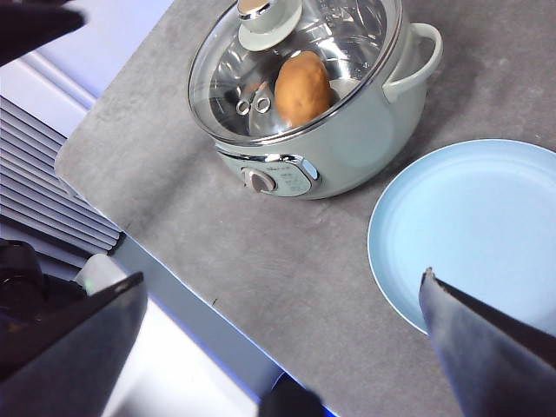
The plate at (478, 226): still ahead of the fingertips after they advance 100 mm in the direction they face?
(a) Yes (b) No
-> (a)
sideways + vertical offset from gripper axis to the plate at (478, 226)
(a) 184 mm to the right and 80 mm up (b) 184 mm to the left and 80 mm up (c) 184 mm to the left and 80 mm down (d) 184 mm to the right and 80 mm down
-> (d)
